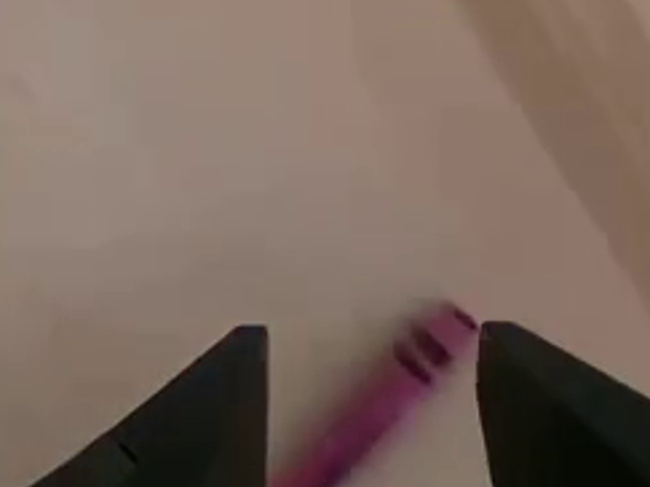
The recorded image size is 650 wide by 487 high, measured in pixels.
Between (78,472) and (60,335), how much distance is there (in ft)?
0.23

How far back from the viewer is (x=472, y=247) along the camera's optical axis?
0.14 meters

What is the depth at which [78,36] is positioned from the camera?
13.6 centimetres

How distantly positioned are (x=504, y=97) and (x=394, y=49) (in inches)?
0.79

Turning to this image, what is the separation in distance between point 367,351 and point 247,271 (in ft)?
0.07

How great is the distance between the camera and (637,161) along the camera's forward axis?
14.7 centimetres

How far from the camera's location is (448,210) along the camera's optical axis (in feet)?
0.47

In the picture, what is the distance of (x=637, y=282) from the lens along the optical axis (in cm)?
14.6

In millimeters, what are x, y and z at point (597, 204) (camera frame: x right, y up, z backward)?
(45, 7, -146)

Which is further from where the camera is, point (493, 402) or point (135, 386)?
point (135, 386)

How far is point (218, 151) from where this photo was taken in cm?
13.8

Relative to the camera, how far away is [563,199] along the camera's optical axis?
0.475ft

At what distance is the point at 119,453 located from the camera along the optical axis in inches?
2.76

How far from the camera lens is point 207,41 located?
0.14m

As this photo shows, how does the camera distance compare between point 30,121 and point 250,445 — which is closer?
point 250,445

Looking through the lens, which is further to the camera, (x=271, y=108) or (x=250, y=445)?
(x=271, y=108)

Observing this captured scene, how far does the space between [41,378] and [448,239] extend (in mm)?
67

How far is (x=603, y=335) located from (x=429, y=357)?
0.097 ft

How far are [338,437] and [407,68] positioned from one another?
6.1 centimetres

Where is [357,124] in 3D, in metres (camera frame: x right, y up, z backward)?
(0.005, 0.020, -0.141)

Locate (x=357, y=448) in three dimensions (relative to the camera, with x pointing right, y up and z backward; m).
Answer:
(0.005, -0.032, -0.137)
